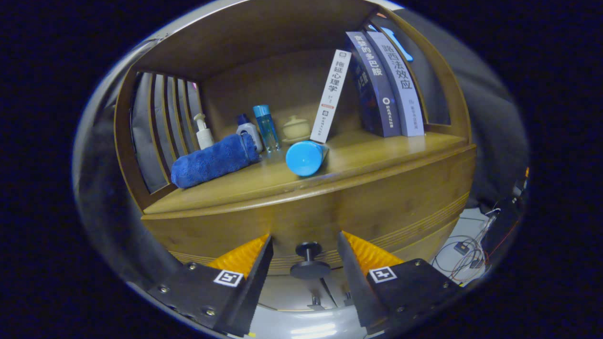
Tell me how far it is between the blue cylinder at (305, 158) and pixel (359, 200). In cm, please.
6.6 centimetres

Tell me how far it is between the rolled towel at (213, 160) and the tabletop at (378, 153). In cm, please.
24.7 centimetres

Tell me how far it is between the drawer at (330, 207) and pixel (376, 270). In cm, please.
7.8 centimetres

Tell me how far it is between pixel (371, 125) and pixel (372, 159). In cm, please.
21.0 centimetres

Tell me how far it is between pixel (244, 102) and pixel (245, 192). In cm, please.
41.0 centimetres

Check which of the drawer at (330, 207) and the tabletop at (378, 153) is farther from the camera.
the tabletop

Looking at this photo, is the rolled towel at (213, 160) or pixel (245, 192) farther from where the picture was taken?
the rolled towel at (213, 160)

